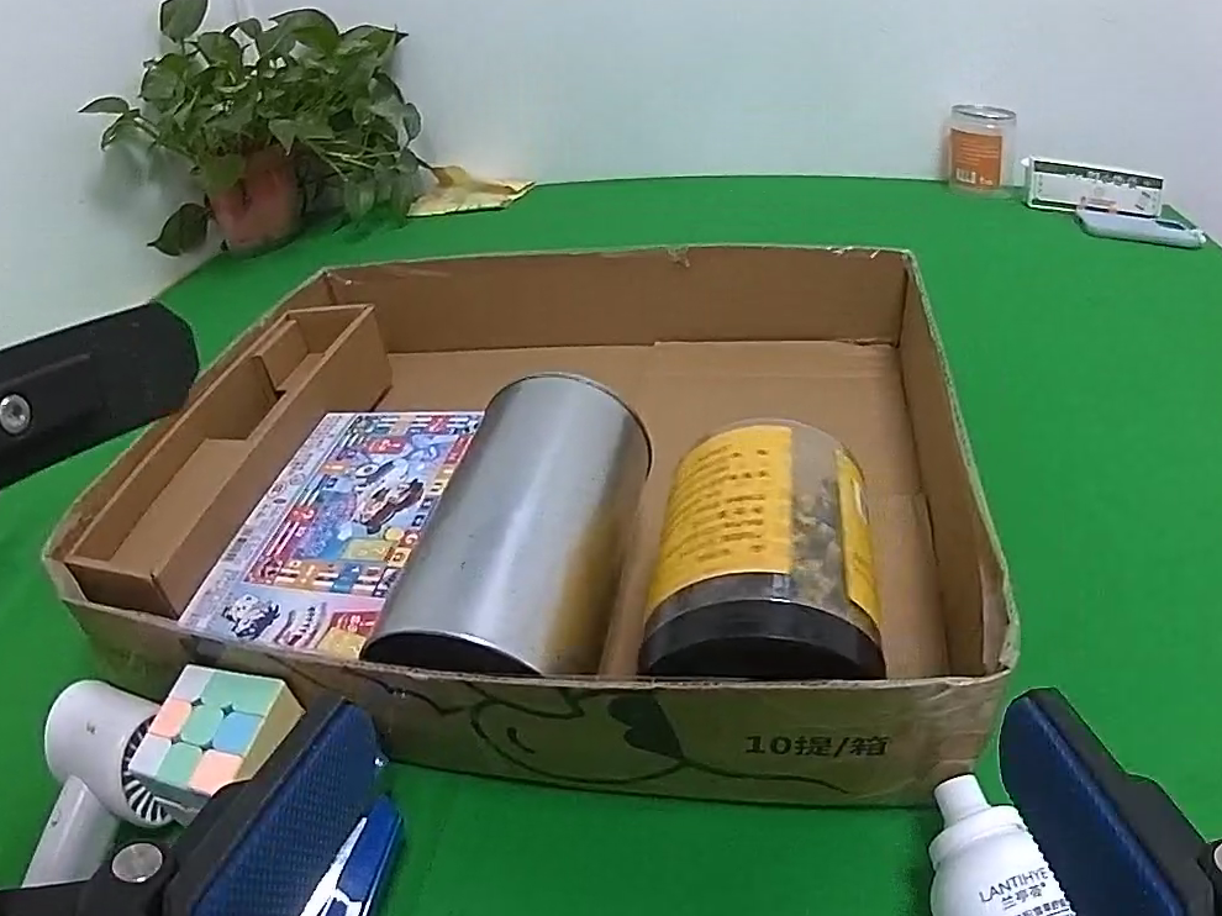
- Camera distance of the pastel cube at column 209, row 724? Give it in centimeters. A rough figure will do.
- About 23 centimeters.
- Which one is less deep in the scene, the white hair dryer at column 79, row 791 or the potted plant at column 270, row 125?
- That would be the white hair dryer.
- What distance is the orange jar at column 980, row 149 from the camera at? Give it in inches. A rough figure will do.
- 32 inches, roughly.
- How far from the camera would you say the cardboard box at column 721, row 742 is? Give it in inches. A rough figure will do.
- Depth: 9 inches.
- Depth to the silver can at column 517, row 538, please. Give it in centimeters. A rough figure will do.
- The depth is 27 centimeters.
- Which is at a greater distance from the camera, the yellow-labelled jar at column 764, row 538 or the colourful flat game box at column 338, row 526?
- The colourful flat game box, it's more distant.
